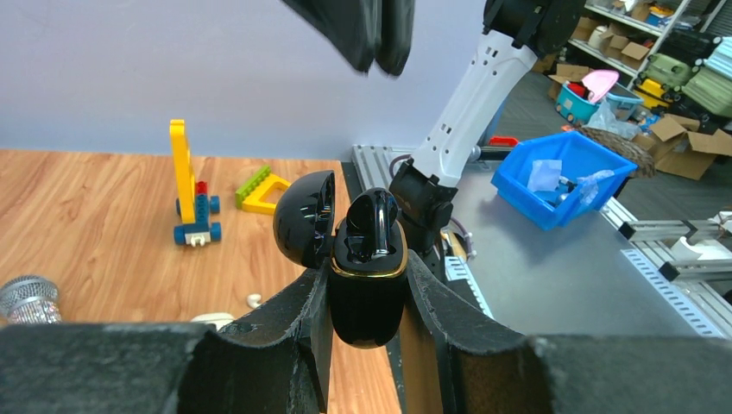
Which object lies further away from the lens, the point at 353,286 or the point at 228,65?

The point at 228,65.

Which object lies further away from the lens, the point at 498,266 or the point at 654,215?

The point at 654,215.

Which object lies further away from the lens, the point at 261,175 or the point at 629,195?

The point at 629,195.

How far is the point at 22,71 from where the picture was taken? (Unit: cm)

61.4 centimeters.

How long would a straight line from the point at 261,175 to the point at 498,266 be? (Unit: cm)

43.1 centimeters.

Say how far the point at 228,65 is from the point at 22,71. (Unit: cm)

32.6 centimeters.

